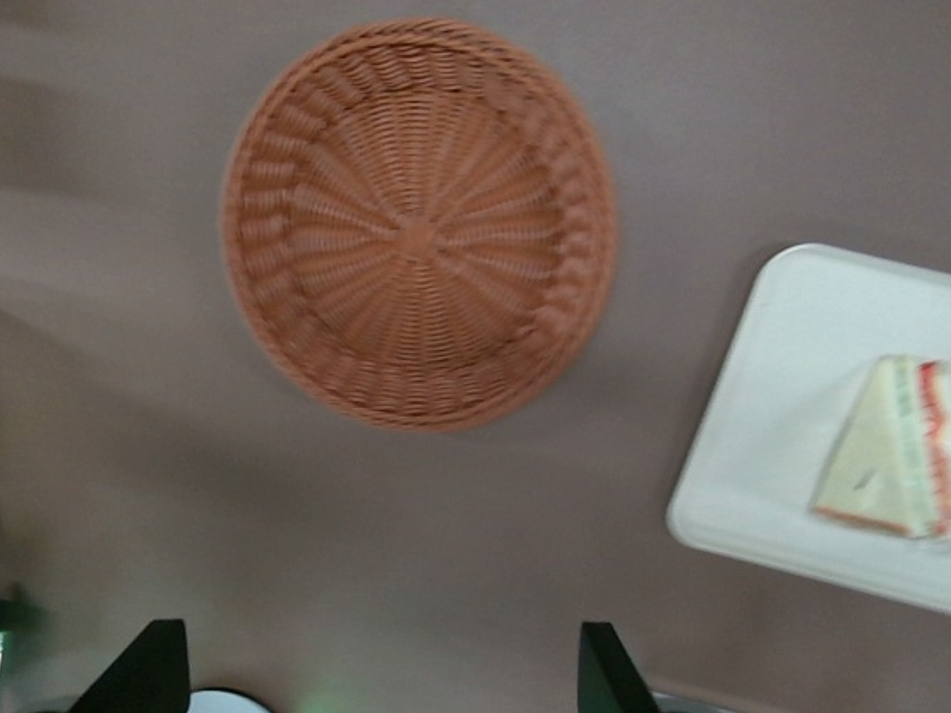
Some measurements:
Give the along-axis distance from the fingertip plane to the round reddish-brown wicker basket located at <420, 211>. (in m) Digits only.
0.386
which direction should the robot hand go, and how much, to face the round reddish-brown wicker basket located at <420, 211> straight on
(in m) Digits only. Use signs: + is right and up.
[0.001, 0.152]
